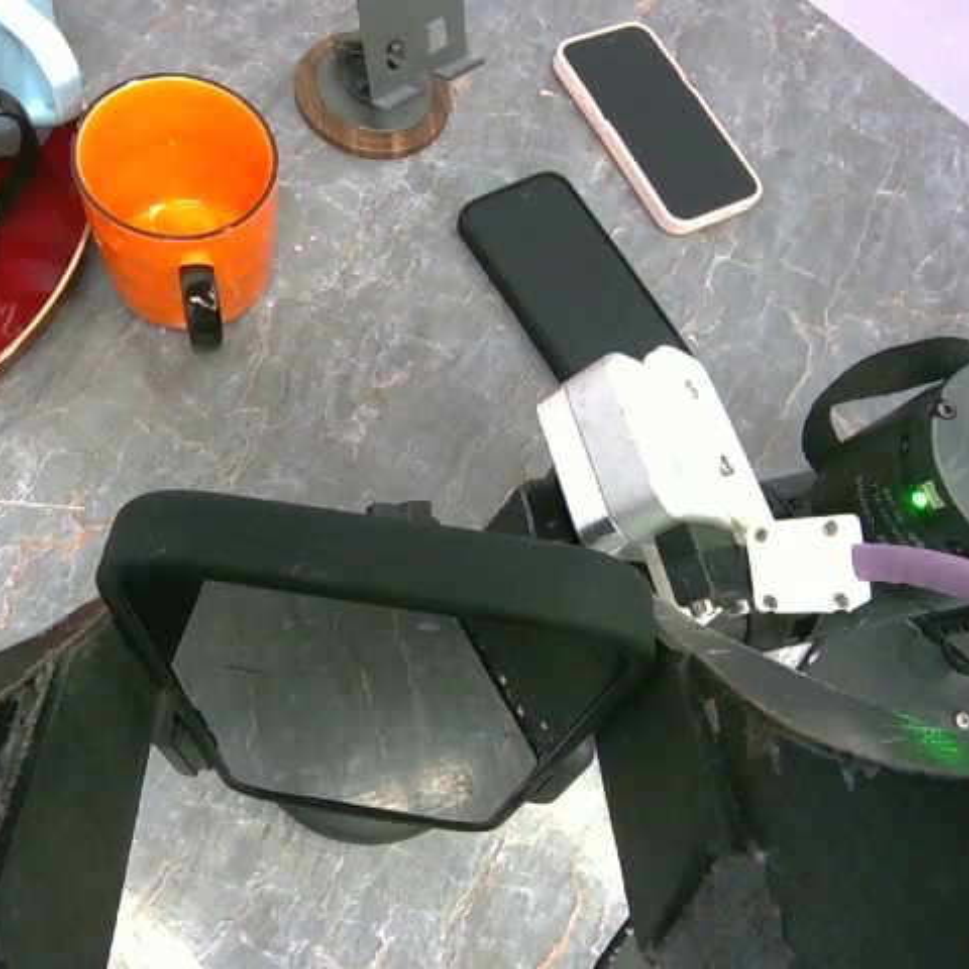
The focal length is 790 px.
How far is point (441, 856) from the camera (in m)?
0.342
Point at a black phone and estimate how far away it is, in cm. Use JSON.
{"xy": [574, 293], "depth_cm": 43.8}
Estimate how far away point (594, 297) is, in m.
0.439
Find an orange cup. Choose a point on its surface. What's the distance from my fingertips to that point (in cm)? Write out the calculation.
Where the fingertips would meet: at (378, 586), depth ≈ 14.9 cm
Orange cup: at (176, 156), depth ≈ 38.9 cm
Ahead = object depth - fingertip depth = 38.9 - 14.9 = 24.0 cm
Right of the fingertips ≈ -10.2 cm
Down from the fingertips ≈ -18.2 cm
Total distance = sqrt(ahead^2 + right^2 + down^2) = sqrt(24.0^2 + (-10.2)^2 + (-18.2)^2) = 31.8 cm
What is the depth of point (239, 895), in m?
0.325
